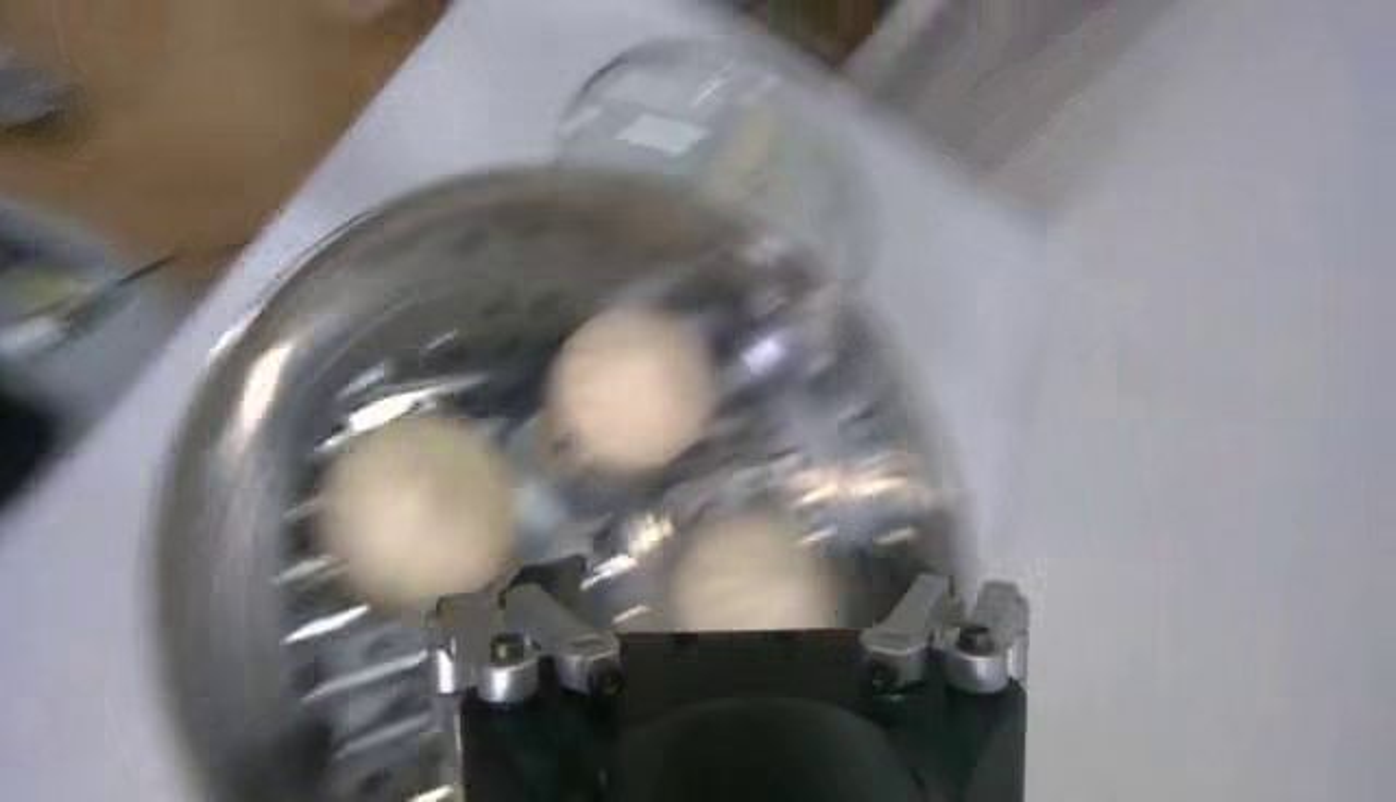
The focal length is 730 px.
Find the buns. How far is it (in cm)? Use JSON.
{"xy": [631, 389], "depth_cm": 33.7}
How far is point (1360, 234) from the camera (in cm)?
72.4
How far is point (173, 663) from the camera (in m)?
0.208
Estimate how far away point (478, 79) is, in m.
0.567
